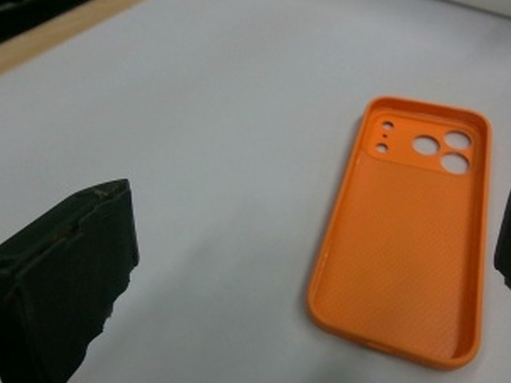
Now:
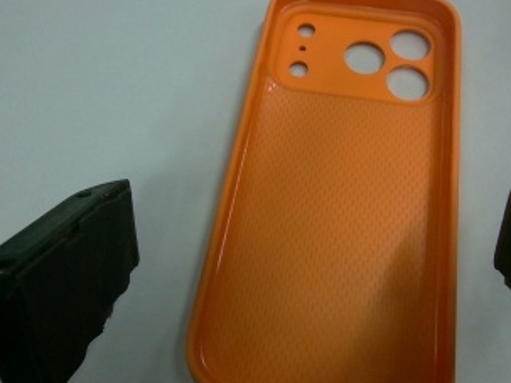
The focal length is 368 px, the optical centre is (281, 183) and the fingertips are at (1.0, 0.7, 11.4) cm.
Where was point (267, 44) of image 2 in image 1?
[363, 131]
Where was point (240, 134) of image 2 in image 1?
[344, 183]
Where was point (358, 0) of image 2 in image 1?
[423, 110]
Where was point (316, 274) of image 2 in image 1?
[385, 271]
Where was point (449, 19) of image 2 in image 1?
[484, 126]
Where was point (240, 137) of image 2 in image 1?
[344, 185]
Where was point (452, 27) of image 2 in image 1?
[486, 131]
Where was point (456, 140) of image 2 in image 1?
[486, 199]
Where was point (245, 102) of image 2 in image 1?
[348, 164]
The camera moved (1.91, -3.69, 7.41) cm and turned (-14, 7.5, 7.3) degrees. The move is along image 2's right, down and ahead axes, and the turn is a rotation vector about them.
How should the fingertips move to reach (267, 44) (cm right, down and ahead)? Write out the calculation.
Same point in image 1: (363, 131)
Lens distortion: small
With the camera's turn undone = (363, 131) rotated by (14, -7.5, -7.3) degrees = (304, 28)
Parallax in x = 304 - 267 = 37 px
Pixels from centre = 304 - 281 = 23 px
Depth = (focal length × move right - pixels from centre × move ahead) / parallax = (368 × 1.91 - 23 × 7.41) / 37 = (702.88 - 170.43) / 37 = 532.45 / 37 = 14.4 cm
Right of the camera = (x - centre x) × depth / focal length = (267 - 281) × 14.4 / 368 = -0.5 cm
Down from the camera = (y - centre y) × depth / focal length = (44 - 183) × 14.4 / 368 = -5.4 cm
Offset = (right, down, depth) - fingertips = (-0.5, -5.4, 14.4) - (1.0, 0.7, 11.4) = (-1.5, -6.1, 3.0) cm
Would closing now pinch that exact spot? no
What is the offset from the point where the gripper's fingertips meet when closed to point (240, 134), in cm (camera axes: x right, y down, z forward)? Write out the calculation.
Same point in image 1: (344, 183)
Lens distortion: small
With the camera's turn undone = (344, 183) rotated by (14, -7.5, -7.3) degrees = (290, 87)
Parallax in x = 290 - 240 = 50 px
Pixels from centre = 290 - 281 = 9 px
Depth = (focal length × move right - pixels from centre × move ahead) / parallax = (368 × 1.91 - 9 × 7.41) / 50 = (702.88 - 66.69) / 50 = 636.19 / 50 = 12.7 cm
Right of the camera = (x - centre x) × depth / focal length = (240 - 281) × 12.7 / 368 = -1.4 cm
Down from the camera = (y - centre y) × depth / focal length = (134 - 183) × 12.7 / 368 = -1.7 cm
Offset = (right, down, depth) - fingertips = (-1.4, -1.7, 12.7) - (1.0, 0.7, 11.4) = (-2.4, -2.4, 1.3) cm
Would closing now pinch that exact spot? no
